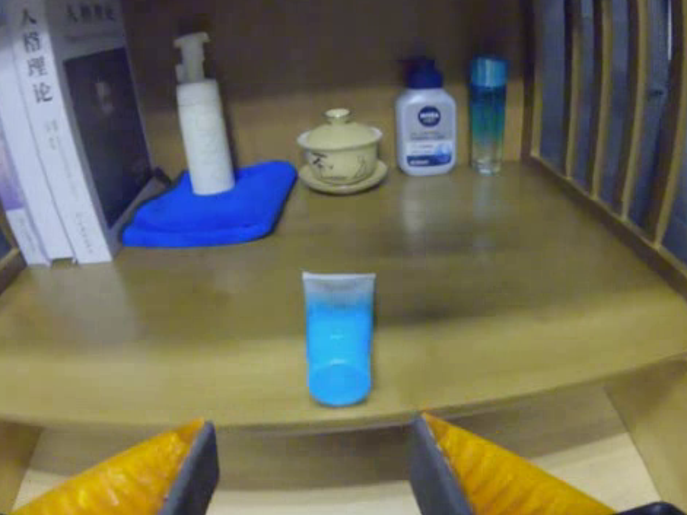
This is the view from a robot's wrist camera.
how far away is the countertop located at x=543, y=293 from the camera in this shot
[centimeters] about 28.6 centimeters
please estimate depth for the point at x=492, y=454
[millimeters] about 121 millimeters
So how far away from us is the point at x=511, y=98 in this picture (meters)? about 0.460 meters
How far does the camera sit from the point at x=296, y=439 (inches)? about 12.4 inches
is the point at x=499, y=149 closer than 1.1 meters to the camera yes
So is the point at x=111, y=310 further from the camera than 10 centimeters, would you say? yes
